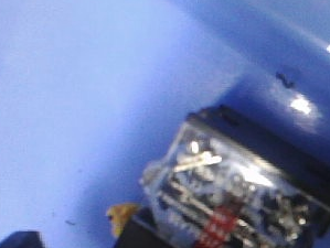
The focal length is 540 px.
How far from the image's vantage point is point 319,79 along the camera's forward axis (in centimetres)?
11.2

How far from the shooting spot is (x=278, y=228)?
101mm

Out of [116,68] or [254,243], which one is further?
[116,68]

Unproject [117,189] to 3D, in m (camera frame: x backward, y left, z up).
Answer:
(-0.147, 0.013, -0.018)

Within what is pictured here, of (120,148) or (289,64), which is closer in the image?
(289,64)

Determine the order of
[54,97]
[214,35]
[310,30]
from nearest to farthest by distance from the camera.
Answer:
[310,30] < [214,35] < [54,97]

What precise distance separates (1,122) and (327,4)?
10.0 cm

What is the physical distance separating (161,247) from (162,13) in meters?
0.06

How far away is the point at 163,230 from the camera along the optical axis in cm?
10.9

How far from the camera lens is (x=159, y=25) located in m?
0.14

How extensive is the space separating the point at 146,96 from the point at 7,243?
0.05 m

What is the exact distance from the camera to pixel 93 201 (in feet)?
0.49

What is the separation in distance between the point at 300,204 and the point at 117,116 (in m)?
0.06

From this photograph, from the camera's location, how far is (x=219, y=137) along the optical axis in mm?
103

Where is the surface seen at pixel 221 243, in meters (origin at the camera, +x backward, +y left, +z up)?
(-0.104, -0.011, -0.023)

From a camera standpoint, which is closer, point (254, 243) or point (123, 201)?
point (254, 243)

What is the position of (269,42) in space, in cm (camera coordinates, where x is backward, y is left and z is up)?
(-11.3, -2.2, 1.7)

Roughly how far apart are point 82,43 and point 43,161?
0.116 feet

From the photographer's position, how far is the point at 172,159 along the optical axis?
0.351ft

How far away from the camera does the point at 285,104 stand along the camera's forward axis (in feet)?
0.41

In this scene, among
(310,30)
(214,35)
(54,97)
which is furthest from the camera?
(54,97)

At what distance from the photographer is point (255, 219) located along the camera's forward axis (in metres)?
0.10

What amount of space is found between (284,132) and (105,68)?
0.05 m
